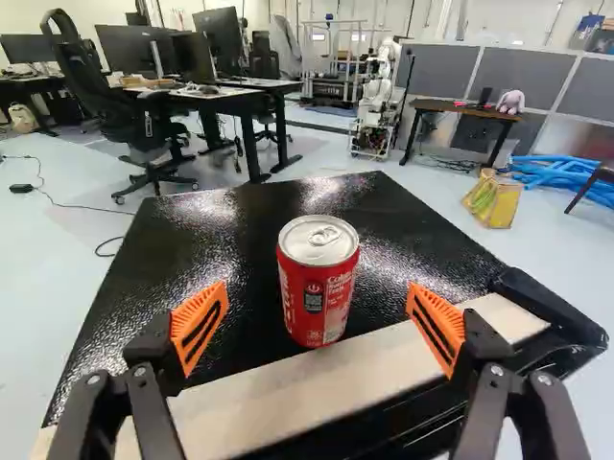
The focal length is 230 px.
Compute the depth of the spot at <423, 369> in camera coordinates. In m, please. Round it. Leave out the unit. 0.19
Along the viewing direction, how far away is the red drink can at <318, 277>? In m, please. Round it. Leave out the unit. 0.14
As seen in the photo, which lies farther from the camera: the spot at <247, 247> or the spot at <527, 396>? spot at <247, 247>
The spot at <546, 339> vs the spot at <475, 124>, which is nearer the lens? spot at <546, 339>
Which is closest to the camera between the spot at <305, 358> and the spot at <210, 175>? spot at <305, 358>
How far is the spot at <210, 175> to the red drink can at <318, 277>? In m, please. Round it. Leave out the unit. 2.53
